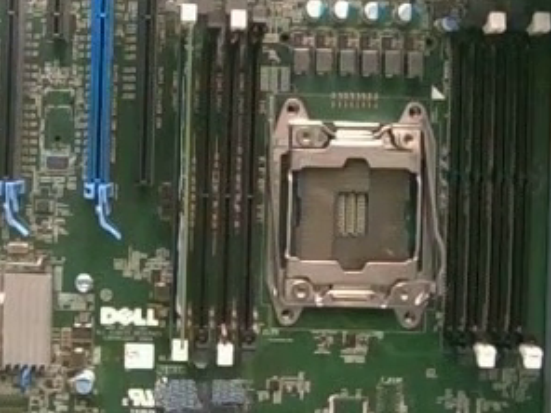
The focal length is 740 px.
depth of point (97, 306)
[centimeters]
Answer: 33.6
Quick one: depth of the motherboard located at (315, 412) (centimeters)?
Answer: 35.5
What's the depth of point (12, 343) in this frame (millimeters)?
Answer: 325
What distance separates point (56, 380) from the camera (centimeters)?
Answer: 33.6
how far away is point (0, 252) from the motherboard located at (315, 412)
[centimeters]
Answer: 16.3
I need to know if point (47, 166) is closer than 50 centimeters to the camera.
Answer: Yes
